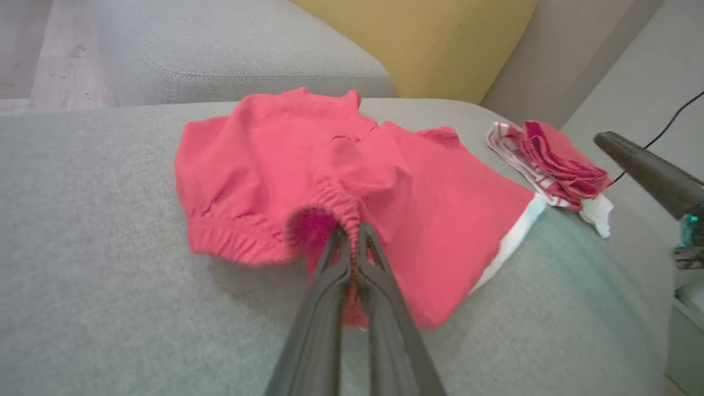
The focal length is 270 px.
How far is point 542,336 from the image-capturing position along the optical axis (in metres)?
0.187

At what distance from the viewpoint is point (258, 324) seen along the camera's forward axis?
0.447 feet

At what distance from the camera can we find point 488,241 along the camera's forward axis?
217mm

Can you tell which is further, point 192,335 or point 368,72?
point 368,72

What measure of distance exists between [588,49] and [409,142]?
75.7cm

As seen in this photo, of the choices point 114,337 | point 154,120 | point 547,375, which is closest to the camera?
point 114,337

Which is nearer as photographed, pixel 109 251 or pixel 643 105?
pixel 109 251

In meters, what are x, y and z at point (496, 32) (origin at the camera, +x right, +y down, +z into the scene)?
(0.361, -0.442, 0.653)

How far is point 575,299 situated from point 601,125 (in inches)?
36.03

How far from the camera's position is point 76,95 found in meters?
0.782

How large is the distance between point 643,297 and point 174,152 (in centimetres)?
47.2

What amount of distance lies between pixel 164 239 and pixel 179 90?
35.6cm

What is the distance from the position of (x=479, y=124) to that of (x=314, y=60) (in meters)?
0.346

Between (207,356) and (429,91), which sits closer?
(207,356)

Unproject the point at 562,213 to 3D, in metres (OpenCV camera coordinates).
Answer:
(0.254, 0.005, 0.318)

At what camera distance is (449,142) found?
1.060 ft

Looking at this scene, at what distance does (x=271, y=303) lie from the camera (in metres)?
0.146

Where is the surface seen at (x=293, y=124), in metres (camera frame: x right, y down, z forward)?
(-0.045, -0.067, 0.210)

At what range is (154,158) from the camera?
0.197 meters

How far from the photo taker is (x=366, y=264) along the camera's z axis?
83 mm

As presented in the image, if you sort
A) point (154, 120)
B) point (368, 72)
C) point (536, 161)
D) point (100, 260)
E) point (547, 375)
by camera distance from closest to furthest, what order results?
1. point (100, 260)
2. point (547, 375)
3. point (154, 120)
4. point (536, 161)
5. point (368, 72)

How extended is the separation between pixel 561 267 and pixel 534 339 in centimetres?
10.1

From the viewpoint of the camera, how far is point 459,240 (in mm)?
210
